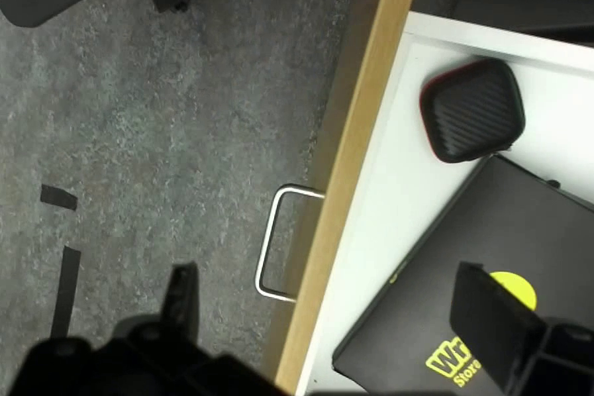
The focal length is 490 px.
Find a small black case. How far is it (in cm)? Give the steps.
Pixel: (471, 102)
Opposite edges: (459, 68), (486, 154)
Size in the image = √((486 − 459)² + (154 − 68)²) = 90 px
Actual size ≈ 7.5 cm
Distance = focal length × actual size / size in the image = 490 × 7.5 / 90 = 40.8 cm
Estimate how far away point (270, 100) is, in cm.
112.2
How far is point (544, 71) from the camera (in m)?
0.41
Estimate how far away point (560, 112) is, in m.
0.41
